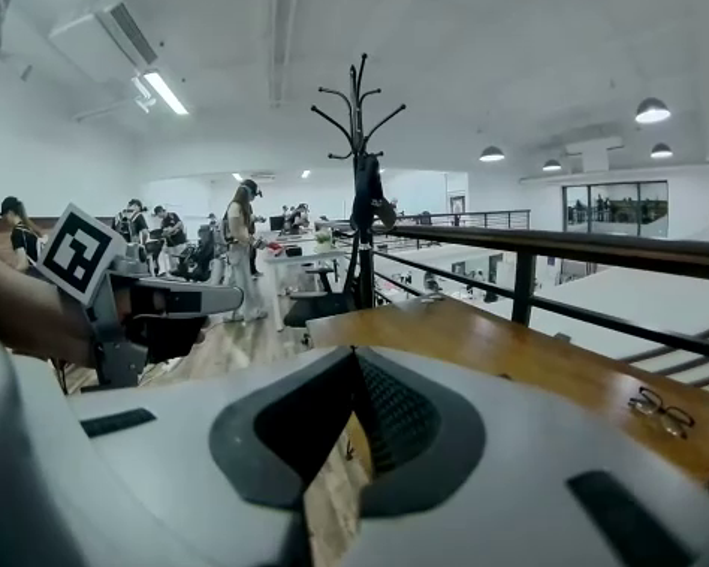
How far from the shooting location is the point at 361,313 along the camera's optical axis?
882mm

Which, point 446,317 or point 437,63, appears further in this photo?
point 437,63

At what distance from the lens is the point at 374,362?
0.340 ft

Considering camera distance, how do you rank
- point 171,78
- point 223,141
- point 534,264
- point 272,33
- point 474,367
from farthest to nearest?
1. point 223,141
2. point 171,78
3. point 272,33
4. point 534,264
5. point 474,367

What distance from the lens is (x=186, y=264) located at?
10.272 ft

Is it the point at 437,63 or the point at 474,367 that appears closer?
the point at 474,367

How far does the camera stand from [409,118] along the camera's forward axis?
372.4 cm

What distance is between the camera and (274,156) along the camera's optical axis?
12.513 feet

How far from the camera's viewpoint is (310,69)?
2.490 meters

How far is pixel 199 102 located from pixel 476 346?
4974 millimetres

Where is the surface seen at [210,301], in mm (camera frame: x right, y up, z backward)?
(-144, -23, -208)

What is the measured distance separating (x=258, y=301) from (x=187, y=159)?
11.210 feet

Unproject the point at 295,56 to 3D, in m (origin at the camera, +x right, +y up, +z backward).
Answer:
(-0.871, 3.177, -2.148)

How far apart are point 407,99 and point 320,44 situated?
2116 millimetres

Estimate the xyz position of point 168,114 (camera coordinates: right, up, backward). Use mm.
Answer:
(-3605, 2996, -2754)

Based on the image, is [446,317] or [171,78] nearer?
[446,317]

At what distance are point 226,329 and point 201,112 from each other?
3938mm

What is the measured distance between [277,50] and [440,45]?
2344mm

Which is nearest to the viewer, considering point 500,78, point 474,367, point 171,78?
point 474,367

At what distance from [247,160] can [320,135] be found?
61.17 inches

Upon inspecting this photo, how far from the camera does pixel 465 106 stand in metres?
3.480

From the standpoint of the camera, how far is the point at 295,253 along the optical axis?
219.6cm

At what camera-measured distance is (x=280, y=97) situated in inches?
121.69
